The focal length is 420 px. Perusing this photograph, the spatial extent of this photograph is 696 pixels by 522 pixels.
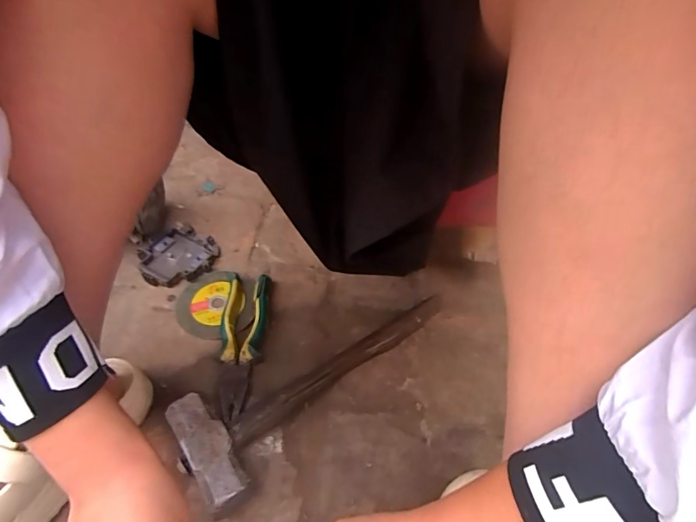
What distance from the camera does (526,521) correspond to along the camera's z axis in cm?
20.1

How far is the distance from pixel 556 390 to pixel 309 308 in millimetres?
357

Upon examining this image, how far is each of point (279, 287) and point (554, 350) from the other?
1.283ft

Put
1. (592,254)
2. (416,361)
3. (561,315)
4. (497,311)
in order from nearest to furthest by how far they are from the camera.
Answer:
(592,254), (561,315), (416,361), (497,311)

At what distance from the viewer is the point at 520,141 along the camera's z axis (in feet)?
0.672

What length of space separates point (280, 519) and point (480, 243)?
1.205 feet

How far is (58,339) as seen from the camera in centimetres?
25.4

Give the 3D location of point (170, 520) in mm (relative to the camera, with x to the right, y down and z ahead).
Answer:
(-108, 157, 255)

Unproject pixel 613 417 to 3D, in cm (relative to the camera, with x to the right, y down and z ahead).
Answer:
(11.5, 6.8, 18.2)

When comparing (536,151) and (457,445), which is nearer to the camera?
(536,151)

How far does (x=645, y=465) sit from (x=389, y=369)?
32.1cm

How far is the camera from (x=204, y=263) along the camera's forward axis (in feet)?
1.887

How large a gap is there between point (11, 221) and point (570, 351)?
12.06 inches

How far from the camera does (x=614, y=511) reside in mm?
177

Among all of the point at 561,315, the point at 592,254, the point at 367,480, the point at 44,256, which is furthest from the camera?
the point at 367,480

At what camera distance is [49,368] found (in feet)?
0.798

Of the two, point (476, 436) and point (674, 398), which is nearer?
point (674, 398)

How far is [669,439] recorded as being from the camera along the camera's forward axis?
0.155m

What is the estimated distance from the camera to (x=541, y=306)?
219 mm

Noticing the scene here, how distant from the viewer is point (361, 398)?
453 mm

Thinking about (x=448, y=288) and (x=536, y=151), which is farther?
(x=448, y=288)

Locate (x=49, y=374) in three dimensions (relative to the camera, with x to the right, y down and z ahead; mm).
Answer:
(-172, 65, 242)

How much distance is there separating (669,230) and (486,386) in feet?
1.099
